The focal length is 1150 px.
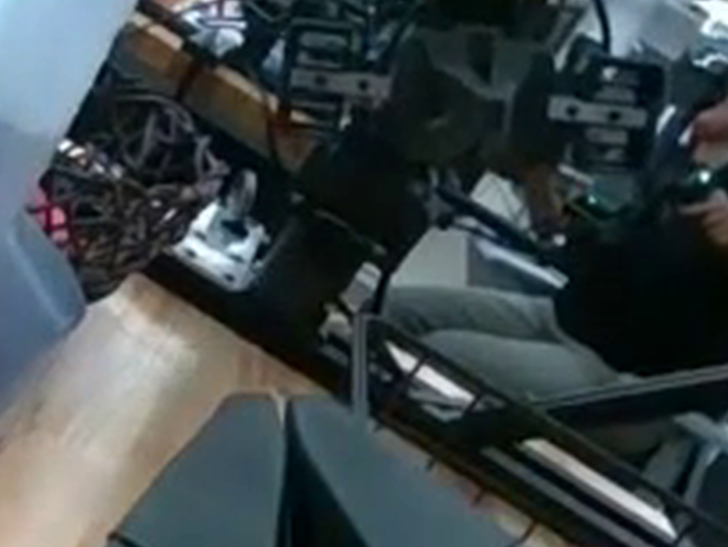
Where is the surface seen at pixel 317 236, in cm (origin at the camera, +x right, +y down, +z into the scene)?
(-3.3, -2.4, 74.9)

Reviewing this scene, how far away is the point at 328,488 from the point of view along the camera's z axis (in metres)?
0.09

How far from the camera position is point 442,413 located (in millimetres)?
783

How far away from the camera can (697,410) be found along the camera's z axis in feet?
2.54

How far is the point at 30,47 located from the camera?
254 mm

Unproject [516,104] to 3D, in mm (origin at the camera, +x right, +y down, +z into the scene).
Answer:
(69, -79, 557)

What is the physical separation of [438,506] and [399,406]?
0.70 m

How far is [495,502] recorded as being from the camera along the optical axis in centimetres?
77.6

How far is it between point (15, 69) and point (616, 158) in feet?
1.31

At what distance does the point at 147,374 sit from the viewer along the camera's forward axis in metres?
0.62

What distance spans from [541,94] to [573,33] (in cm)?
6.1

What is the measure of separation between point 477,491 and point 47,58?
0.56 m

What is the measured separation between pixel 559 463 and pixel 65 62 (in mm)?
645

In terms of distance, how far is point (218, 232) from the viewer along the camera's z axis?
84.8 centimetres

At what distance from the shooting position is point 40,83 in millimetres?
257

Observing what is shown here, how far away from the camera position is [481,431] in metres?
0.79

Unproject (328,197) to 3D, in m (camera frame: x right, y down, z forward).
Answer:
(-0.025, -0.048, 0.734)
